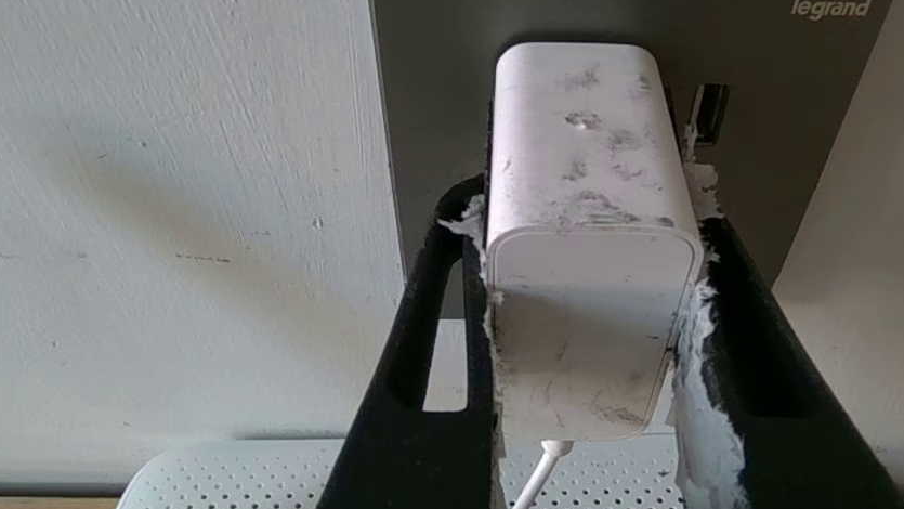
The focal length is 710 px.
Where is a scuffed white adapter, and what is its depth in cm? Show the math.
Pixel: (592, 242)
Edge pixels: (486, 240), (699, 240)
Apparent size = 699 − 486 = 213 px
Real size ≈ 2.9 cm
Depth = focal length × real size / apparent size = 710 × 2.9 / 213 = 9.7 cm
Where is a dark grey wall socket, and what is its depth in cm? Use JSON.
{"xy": [756, 25], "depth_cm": 12.0}
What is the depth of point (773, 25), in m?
0.12
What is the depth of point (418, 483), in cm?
7.3
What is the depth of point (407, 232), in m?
0.15
